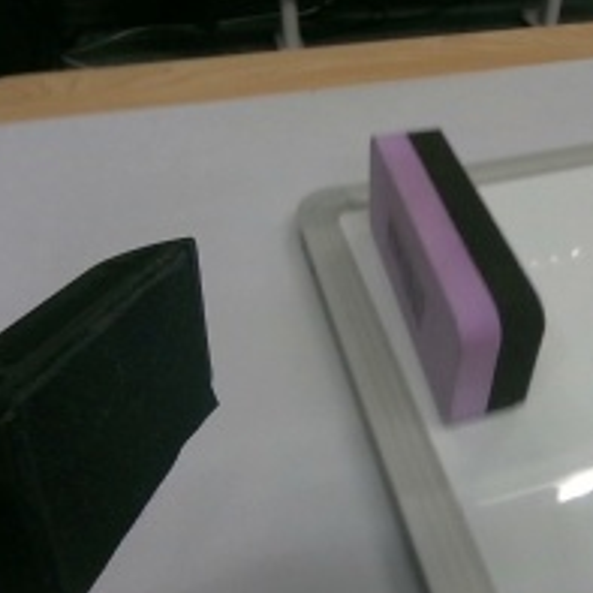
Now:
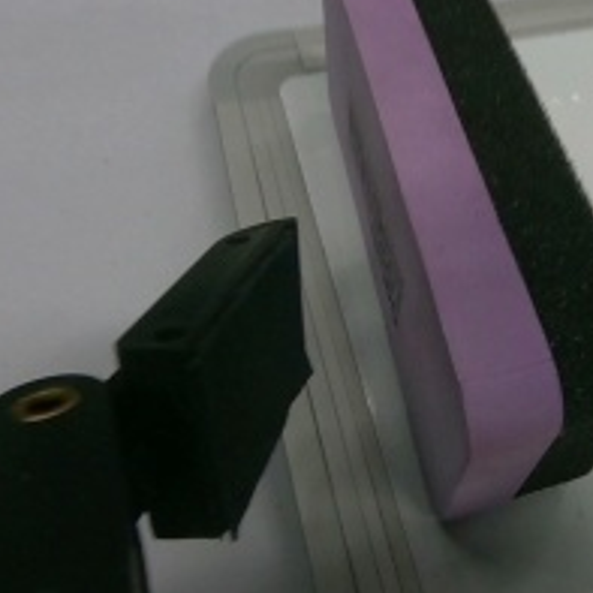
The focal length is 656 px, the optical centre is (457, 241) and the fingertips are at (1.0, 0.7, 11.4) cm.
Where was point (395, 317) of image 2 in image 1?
[419, 324]
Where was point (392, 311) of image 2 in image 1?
[417, 323]
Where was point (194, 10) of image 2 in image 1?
[279, 177]
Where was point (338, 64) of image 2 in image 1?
[379, 199]
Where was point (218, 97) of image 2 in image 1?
[303, 225]
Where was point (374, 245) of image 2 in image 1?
[406, 295]
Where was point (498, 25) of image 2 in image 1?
[466, 177]
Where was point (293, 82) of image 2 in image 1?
[347, 215]
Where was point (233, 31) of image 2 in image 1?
[304, 189]
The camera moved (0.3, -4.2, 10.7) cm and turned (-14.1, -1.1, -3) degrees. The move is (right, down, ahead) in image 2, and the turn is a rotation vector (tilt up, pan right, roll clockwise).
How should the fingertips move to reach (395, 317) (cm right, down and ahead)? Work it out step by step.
Same point in image 1: (419, 324)
Lens distortion: small
Without the rotation = (419, 324) rotated by (14.1, 1.1, 3) degrees = (432, 160)
Parallax in y = 160 - 317 = -157 px
Pixels from centre = 160 - 241 = -81 px
Depth = (focal length * move down - pixels from centre * move ahead) / parallax = (656 * (-4.2) - (-81) * 10.7) / (-157) = (-2755.2 - (-866.7)) / (-157) = -1888.5 / (-157) = 12.0 cm
Right of the camera = (x - centre x) * depth / focal length = (395 - 457) * 12.0 / 656 = -1.1 cm
Down from the camera = (y - centre y) * depth / focal length = (317 - 241) * 12.0 / 656 = 1.4 cm
Offset = (right, down, depth) - fingertips = (-1.1, 1.4, 12.0) - (1.0, 0.7, 11.4) = (-2.1, 0.7, 0.6) cm
Between the fingers? maybe
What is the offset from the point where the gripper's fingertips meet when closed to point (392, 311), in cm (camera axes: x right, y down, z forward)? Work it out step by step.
Same point in image 1: (417, 323)
Lens distortion: small
Without the rotation = (417, 323) rotated by (14.1, 1.1, 3) degrees = (430, 159)
Parallax in y = 159 - 311 = -152 px
Pixels from centre = 159 - 241 = -82 px
Depth = (focal length * move down - pixels from centre * move ahead) / parallax = (656 * (-4.2) - (-82) * 10.7) / (-152) = (-2755.2 - (-877.4)) / (-152) = -1877.8 / (-152) = 12.4 cm
Right of the camera = (x - centre x) * depth / focal length = (392 - 457) * 12.4 / 656 = -1.2 cm
Down from the camera = (y - centre y) * depth / focal length = (311 - 241) * 12.4 / 656 = 1.3 cm
Offset = (right, down, depth) - fingertips = (-1.2, 1.3, 12.4) - (1.0, 0.7, 11.4) = (-2.2, 0.6, 1.0) cm
Between the fingers? maybe
